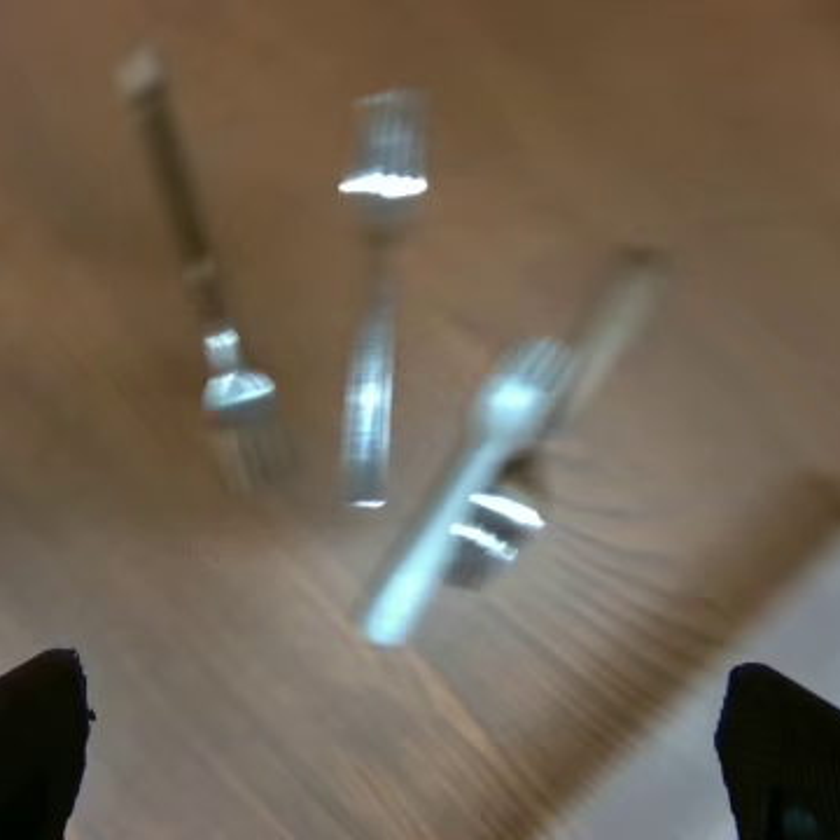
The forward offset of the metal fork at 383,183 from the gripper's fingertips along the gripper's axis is 0.29 meters.
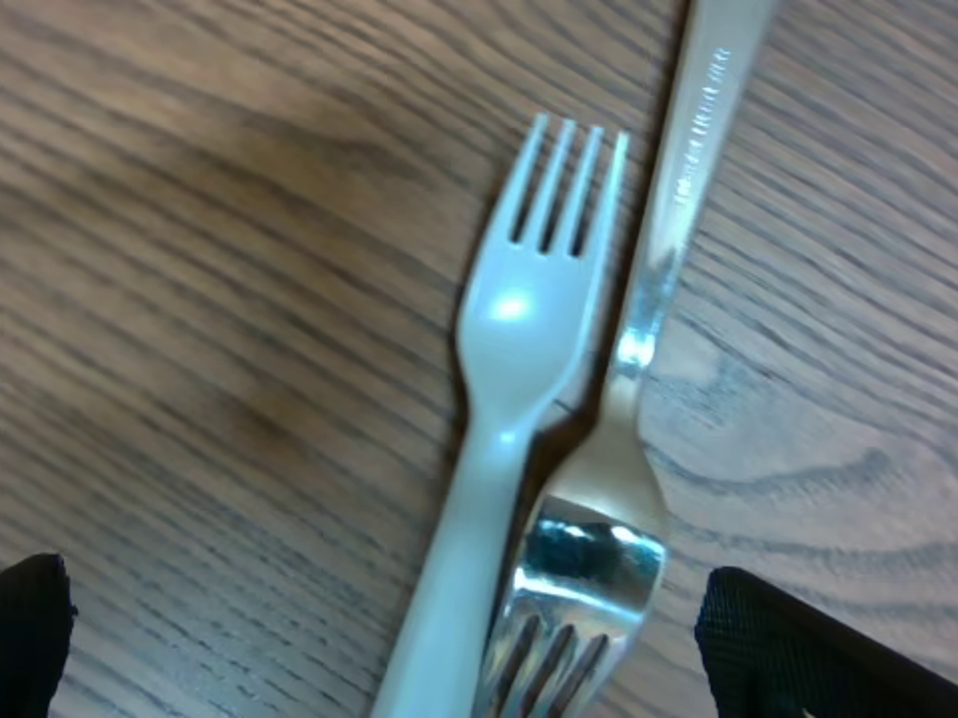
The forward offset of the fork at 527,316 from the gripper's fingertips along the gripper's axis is 0.05 meters.
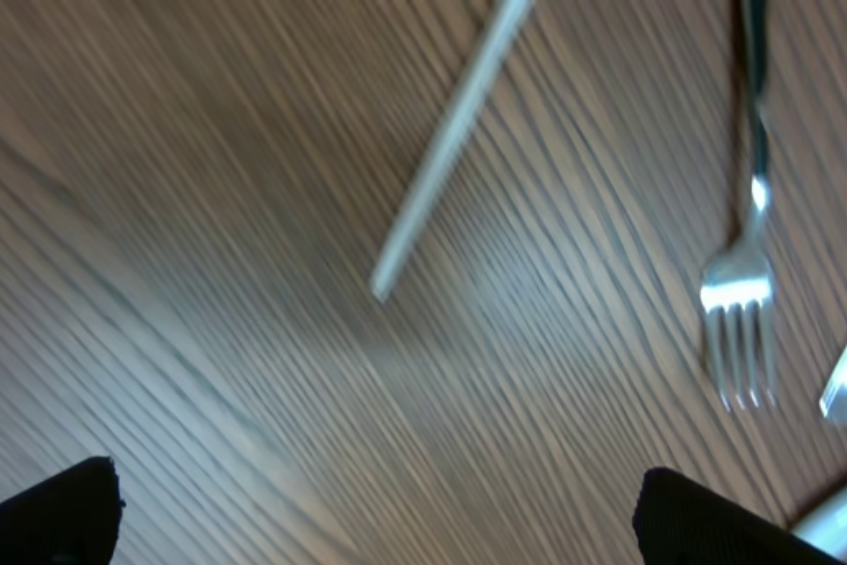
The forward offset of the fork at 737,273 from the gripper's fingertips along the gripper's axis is 0.11 meters.
